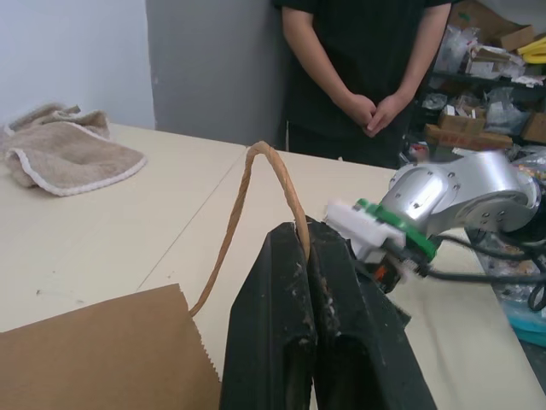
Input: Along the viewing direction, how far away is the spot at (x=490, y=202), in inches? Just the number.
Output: 10.5
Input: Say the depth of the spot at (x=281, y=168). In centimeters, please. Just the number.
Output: 8.8
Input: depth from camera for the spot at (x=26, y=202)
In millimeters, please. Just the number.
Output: 462
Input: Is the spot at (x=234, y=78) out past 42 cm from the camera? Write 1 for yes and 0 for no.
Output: 1
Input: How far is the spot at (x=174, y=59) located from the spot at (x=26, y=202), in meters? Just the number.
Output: 0.590
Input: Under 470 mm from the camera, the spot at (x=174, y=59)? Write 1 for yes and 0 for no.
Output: 0
